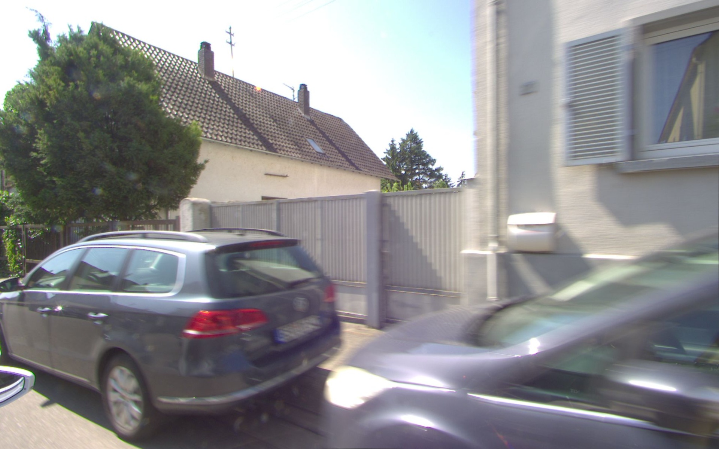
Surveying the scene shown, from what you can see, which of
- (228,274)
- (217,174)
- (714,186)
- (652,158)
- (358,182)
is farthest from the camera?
(358,182)

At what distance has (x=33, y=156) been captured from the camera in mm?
9133

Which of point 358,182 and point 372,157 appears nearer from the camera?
point 358,182

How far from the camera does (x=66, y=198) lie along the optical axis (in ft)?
29.6

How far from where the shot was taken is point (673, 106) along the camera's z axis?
11.6ft

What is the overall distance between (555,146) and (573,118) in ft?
0.97

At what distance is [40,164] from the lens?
9.66 meters

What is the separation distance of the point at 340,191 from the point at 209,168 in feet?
25.3

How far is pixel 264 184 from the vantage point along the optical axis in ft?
50.6

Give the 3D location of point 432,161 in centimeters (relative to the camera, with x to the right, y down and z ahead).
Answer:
(1564, -1457, 7944)

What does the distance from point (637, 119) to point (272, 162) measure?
13987 mm

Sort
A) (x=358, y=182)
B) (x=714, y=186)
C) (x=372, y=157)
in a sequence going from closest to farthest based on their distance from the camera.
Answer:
1. (x=714, y=186)
2. (x=358, y=182)
3. (x=372, y=157)

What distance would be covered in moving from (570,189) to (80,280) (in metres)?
4.77

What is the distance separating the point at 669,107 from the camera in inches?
141

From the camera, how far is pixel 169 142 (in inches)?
434

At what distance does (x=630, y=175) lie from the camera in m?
3.45

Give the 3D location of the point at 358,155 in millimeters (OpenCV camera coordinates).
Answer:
(-55, -4474, 22387)

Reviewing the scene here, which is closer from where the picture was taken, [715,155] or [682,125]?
[715,155]

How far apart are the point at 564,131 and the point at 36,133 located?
12445 mm

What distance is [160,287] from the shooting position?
4175 millimetres

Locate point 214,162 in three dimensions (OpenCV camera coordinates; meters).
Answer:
(-5.33, -2.42, 13.49)

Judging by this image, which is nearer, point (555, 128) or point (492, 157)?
point (555, 128)

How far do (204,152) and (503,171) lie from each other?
1171 cm
